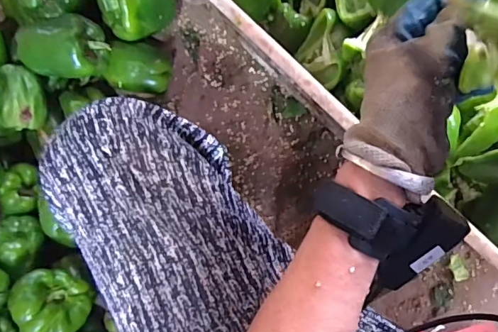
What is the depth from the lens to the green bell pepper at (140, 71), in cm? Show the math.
Opposite edges: (100, 68), (172, 68)
Actual size across the view: about 11.7 cm
Apparent size = 172 - 100 = 72 px
Focal length: about 460 px
Depth = focal length * actual size / apparent size = 460 * 11.7 / 72 = 74.8 cm
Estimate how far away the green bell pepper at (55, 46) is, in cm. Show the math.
Opposite edges: (14, 46), (108, 46)
Actual size across the view: about 13.7 cm
Apparent size = 108 - 14 = 94 px
Depth = focal length * actual size / apparent size = 460 * 13.7 / 94 = 67.0 cm
